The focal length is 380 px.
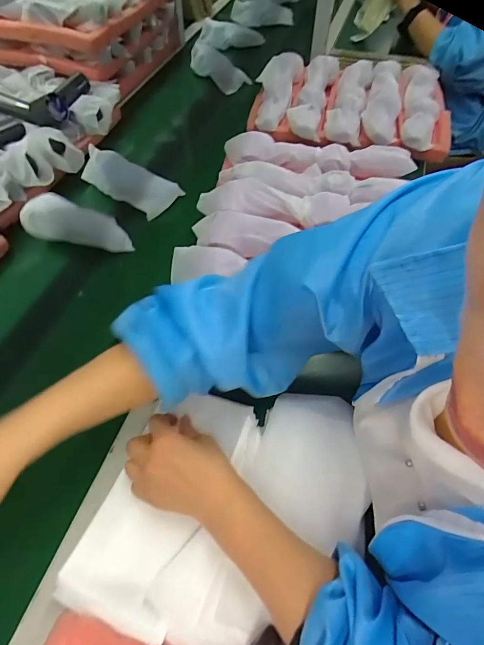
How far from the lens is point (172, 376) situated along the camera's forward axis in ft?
1.174

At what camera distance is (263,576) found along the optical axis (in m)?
0.327

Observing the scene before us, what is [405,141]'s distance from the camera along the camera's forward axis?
803 mm

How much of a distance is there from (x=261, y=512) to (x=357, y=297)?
8.51 inches

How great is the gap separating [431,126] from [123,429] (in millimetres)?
862

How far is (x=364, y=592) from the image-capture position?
282 mm

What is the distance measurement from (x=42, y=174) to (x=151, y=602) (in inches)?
28.19

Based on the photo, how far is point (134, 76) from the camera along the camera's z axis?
106.1cm

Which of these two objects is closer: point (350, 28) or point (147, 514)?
point (147, 514)

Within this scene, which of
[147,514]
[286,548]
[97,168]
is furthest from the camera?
[97,168]

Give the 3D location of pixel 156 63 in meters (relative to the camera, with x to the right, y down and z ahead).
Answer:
(-0.258, -0.785, 1.152)

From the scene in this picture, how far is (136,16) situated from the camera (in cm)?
104.7

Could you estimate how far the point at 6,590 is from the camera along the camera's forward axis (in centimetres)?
59.6

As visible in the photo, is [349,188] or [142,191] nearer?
[349,188]

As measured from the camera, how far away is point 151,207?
0.725m

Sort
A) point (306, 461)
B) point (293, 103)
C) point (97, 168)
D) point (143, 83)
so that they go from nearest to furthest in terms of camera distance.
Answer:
1. point (306, 461)
2. point (97, 168)
3. point (293, 103)
4. point (143, 83)

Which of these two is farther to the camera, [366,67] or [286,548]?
[366,67]

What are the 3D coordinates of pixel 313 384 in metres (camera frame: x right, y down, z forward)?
(0.113, 0.097, 0.598)

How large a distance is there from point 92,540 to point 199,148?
1092mm

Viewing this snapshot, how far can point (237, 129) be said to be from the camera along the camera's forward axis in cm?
118.9

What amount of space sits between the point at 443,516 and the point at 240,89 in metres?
1.145

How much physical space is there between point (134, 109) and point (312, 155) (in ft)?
1.972

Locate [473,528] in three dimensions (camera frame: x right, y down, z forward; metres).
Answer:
(0.125, 0.112, 0.206)
